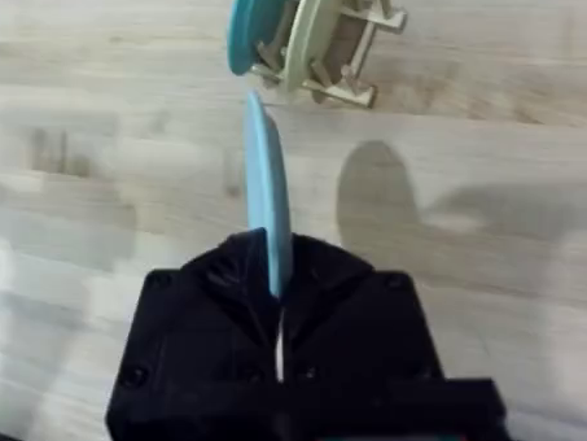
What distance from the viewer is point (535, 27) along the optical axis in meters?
0.378

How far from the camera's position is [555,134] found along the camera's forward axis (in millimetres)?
374

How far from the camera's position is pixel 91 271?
1.575ft

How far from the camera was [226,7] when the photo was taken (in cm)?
44.7

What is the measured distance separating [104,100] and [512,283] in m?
0.419

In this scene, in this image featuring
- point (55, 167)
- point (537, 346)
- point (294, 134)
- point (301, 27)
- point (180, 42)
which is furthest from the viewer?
point (55, 167)

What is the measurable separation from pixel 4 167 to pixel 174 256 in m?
0.233

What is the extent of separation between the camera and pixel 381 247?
40.8cm

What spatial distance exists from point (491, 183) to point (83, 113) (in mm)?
401

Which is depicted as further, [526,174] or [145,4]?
[145,4]

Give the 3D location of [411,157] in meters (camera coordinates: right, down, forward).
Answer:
(0.099, -0.053, 0.402)

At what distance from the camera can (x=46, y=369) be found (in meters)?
0.492

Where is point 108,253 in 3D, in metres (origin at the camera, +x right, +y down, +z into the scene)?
(-0.189, 0.034, 0.476)

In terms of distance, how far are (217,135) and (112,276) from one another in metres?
0.179

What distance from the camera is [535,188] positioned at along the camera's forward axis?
0.378 meters

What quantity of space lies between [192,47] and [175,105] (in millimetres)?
59

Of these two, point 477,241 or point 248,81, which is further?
point 248,81

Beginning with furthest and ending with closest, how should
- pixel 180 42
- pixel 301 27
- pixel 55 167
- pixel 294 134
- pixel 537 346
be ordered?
pixel 55 167 > pixel 180 42 > pixel 294 134 > pixel 537 346 > pixel 301 27

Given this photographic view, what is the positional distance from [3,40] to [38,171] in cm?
16.1

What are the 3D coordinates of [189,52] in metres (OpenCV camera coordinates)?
(-0.102, -0.165, 0.457)

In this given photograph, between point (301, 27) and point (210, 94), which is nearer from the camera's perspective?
point (301, 27)

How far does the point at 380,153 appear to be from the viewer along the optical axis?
1.340 ft

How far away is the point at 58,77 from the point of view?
49.7 centimetres
